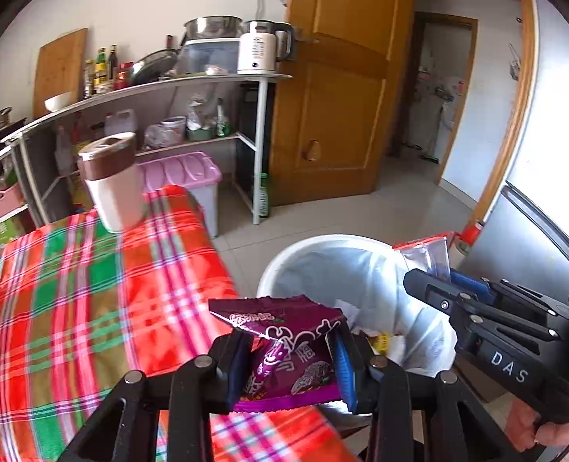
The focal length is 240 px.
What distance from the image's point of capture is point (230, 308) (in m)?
0.093

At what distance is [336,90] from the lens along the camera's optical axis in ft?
3.489

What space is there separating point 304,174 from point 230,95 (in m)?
0.606

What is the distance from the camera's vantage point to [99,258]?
25.8 cm

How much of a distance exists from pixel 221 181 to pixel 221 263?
1211mm

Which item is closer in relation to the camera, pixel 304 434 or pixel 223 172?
pixel 304 434

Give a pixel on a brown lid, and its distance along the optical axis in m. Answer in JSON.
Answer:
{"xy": [112, 161], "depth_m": 0.246}

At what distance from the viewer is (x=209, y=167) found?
3.149 ft

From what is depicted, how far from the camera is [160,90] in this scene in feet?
3.142

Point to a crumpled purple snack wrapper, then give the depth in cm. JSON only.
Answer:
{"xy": [288, 352], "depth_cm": 7.8}

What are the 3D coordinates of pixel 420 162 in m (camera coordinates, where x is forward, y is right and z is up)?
(2.716, 1.761, 0.939)

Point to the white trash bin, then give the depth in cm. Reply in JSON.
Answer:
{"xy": [293, 258], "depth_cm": 30.1}

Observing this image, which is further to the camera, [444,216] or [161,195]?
[444,216]

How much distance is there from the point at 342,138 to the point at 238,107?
1.967ft

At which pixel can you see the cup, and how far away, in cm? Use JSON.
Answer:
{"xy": [426, 254], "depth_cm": 14.0}

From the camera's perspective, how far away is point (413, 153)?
2727mm

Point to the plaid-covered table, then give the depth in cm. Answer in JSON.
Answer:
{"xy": [97, 297], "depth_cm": 20.9}

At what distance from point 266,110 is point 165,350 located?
3.734ft

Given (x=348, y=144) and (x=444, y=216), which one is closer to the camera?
(x=348, y=144)

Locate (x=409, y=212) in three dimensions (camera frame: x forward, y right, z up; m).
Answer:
(1.529, 0.871, 0.148)

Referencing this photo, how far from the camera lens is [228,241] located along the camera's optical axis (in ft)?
3.545

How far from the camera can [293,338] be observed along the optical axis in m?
0.080
